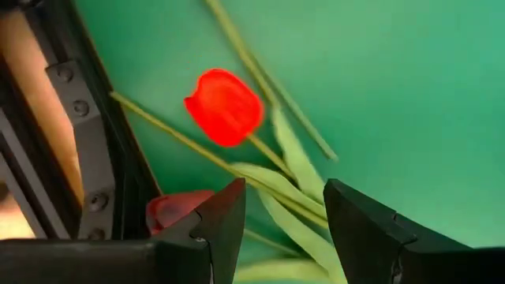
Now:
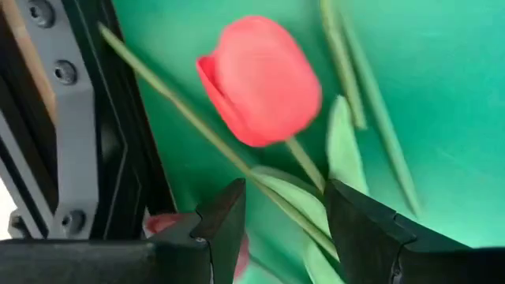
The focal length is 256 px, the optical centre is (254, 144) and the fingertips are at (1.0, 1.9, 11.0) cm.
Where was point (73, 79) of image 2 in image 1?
[87, 111]
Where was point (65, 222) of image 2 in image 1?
[93, 202]
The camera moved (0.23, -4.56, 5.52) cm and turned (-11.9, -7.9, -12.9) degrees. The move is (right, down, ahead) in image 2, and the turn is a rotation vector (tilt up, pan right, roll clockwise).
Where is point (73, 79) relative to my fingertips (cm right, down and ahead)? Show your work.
Same point in image 1: (87, 111)
Lens distortion: small
Without the rotation = (87, 111) rotated by (11.9, 7.9, 12.9) degrees = (142, 27)
Disparity in x = 142 - 73 = 69 px
Pixels from centre = 142 - 254 = -112 px
Depth = (focal length * move right - pixels from centre * move ahead) / disparity = (256 * 0.23 - (-112) * 5.52) / 69 = (58.88 - (-618.24)) / 69 = 677.12 / 69 = 9.8 cm
Right of the camera = (x - centre x) * depth / focal length = (73 - 254) * 9.8 / 256 = -6.9 cm
Down from the camera = (y - centre y) * depth / focal length = (79 - 144) * 9.8 / 256 = -2.5 cm
From the fingertips = (right, down, depth) - fingertips = (-6.9, -2.5, 9.8) - (1.0, 1.9, 11.0) = (-7.9, -4.4, -1.2) cm
Would the fingertips close on that exact spot? no
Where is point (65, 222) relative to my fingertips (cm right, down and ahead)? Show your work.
Same point in image 1: (93, 202)
Lens distortion: small
Without the rotation = (93, 202) rotated by (11.9, 7.9, 12.9) degrees = (138, 116)
Disparity in y = 116 - 222 = -106 px
Pixels from centre = 116 - 144 = -28 px
Depth = (focal length * move down - pixels from centre * move ahead) / disparity = (256 * (-4.56) - (-28) * 5.52) / (-106) = (-1167.36 - (-154.56)) / (-106) = -1012.8 / (-106) = 9.6 cm
Right of the camera = (x - centre x) * depth / focal length = (65 - 254) * 9.6 / 256 = -7.1 cm
Down from the camera = (y - centre y) * depth / focal length = (222 - 144) * 9.6 / 256 = 2.9 cm
From the fingertips = (right, down, depth) - fingertips = (-7.1, 2.9, 9.6) - (1.0, 1.9, 11.0) = (-8.1, 1.0, -1.4) cm
Would the fingertips close on that exact spot? no
